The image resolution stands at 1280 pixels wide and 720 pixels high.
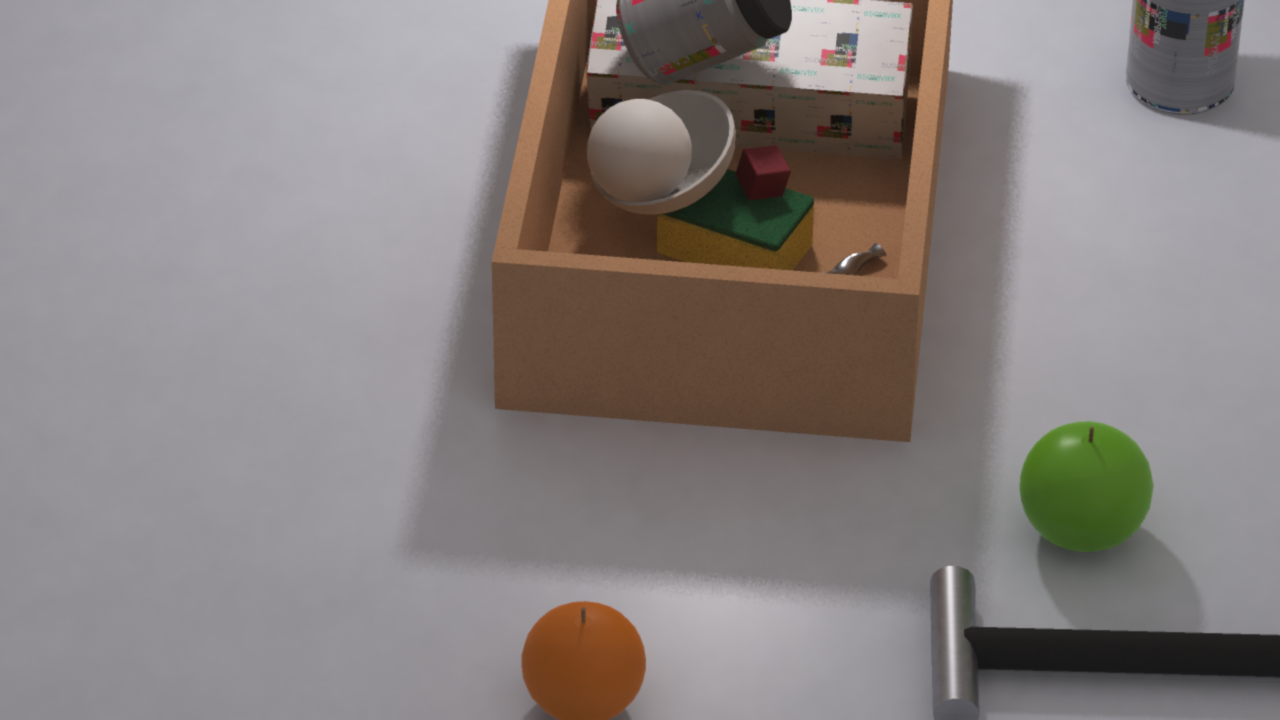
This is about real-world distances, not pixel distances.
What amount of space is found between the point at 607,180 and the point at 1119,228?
350 mm

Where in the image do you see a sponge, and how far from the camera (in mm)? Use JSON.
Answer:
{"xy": [739, 228], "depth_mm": 2863}

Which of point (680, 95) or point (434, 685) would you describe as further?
point (680, 95)

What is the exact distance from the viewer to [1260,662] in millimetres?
2606

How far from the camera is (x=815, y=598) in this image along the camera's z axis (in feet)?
8.76

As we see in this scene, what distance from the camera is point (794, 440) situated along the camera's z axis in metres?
2.78

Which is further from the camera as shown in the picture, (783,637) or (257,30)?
(257,30)

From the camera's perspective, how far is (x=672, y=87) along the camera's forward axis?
294.0 cm

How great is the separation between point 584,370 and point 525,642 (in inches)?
9.72

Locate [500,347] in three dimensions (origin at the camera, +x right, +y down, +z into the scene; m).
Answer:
(-0.086, -0.008, 2.763)

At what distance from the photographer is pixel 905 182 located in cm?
296.3

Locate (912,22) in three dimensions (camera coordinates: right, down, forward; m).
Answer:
(0.184, -0.228, 3.019)

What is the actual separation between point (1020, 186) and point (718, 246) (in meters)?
0.23

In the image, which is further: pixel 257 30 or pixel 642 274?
pixel 257 30

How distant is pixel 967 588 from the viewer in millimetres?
2644

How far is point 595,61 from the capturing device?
294.0 cm

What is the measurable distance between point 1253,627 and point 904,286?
292 millimetres

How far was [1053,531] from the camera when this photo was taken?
2.67 metres
